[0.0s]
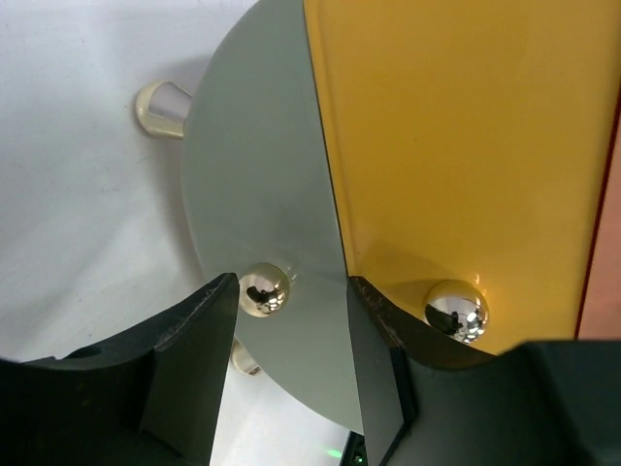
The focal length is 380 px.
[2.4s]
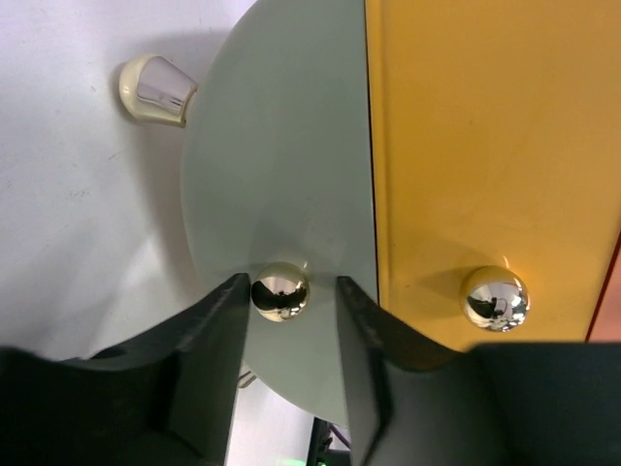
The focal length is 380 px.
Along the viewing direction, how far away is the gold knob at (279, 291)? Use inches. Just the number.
5.6
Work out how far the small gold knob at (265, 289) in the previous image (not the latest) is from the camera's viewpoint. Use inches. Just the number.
5.8
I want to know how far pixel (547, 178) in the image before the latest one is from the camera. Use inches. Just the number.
4.5
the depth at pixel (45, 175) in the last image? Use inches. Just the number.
4.3
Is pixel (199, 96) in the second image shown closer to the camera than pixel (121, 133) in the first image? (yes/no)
yes
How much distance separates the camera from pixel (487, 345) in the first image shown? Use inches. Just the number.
5.7
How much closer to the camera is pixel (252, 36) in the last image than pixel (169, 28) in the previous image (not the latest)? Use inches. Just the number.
2.8
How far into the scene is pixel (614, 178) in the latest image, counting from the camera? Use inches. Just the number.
4.8
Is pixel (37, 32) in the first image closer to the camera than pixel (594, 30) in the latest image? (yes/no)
no
